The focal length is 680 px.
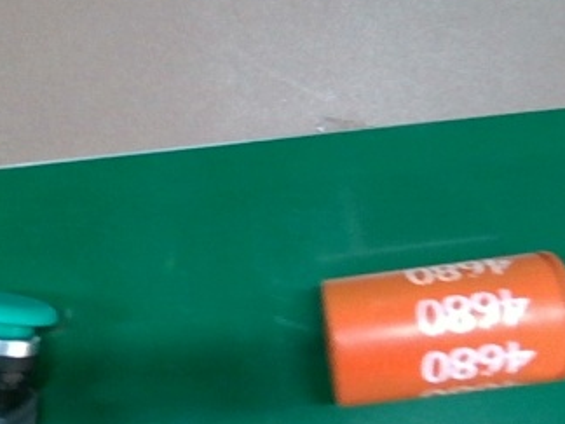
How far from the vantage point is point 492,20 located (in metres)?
0.326

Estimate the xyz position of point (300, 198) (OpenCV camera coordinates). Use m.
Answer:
(0.006, -0.005, 0.251)

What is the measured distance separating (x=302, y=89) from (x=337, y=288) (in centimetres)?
12.8

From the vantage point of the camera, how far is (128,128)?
1.064 ft

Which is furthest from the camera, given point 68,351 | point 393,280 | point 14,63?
point 14,63

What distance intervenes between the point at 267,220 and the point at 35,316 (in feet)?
0.303

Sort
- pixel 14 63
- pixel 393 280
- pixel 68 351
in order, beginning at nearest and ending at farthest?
pixel 393 280, pixel 68 351, pixel 14 63

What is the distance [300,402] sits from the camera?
25.0cm

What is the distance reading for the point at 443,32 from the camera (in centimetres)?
32.6

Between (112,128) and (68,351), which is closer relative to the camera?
(68,351)

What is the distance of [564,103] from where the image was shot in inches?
12.82

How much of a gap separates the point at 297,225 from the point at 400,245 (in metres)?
0.039

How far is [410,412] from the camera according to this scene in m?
0.251

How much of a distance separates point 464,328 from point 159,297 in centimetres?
11.0

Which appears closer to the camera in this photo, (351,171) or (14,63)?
(351,171)

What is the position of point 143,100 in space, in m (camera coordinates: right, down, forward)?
(-0.066, -0.052, 0.325)

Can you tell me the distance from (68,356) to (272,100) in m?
0.152

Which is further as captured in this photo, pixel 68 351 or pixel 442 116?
pixel 442 116

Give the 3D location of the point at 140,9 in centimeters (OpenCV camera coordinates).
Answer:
(-6.7, -9.4, 32.5)

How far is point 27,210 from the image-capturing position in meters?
0.250

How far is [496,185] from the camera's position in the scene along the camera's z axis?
0.828 feet

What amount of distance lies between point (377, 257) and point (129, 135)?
141mm

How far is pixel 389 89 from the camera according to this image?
325 mm
